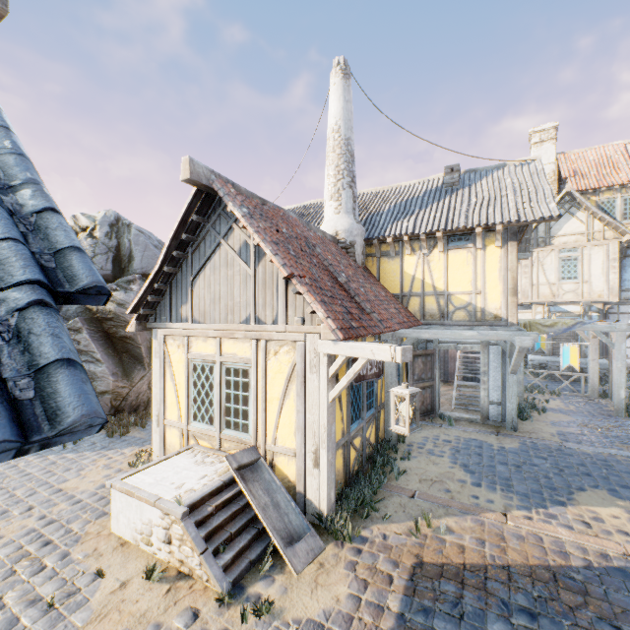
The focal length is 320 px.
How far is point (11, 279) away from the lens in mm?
1014

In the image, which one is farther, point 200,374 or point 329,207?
point 329,207

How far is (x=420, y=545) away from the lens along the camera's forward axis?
14.8 ft

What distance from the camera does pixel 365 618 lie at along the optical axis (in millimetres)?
3418

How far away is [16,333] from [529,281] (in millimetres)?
21407

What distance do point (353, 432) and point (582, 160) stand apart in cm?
2180

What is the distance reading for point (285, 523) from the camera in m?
4.63

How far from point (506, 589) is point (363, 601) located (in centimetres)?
175

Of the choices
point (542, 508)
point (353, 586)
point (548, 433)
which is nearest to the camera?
point (353, 586)

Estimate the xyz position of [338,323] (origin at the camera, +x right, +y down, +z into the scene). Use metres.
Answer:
(0.35, 0.13, 4.82)

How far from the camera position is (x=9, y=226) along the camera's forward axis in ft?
3.63

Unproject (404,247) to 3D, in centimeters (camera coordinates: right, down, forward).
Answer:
(301, -228, 1063)

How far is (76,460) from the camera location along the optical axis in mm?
7148

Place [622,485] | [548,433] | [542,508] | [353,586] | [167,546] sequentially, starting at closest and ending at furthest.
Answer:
[353,586], [167,546], [542,508], [622,485], [548,433]

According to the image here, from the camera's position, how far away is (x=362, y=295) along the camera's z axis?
695cm

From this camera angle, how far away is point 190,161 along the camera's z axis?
17.0ft

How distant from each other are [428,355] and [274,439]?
637 centimetres

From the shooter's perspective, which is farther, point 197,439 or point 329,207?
point 329,207

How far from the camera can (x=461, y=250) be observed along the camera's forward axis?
980 cm

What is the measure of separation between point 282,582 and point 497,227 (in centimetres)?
944

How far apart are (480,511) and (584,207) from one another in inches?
714

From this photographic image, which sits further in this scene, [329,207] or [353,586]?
[329,207]

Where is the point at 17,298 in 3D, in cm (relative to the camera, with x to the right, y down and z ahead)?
(-94, -5, 100)
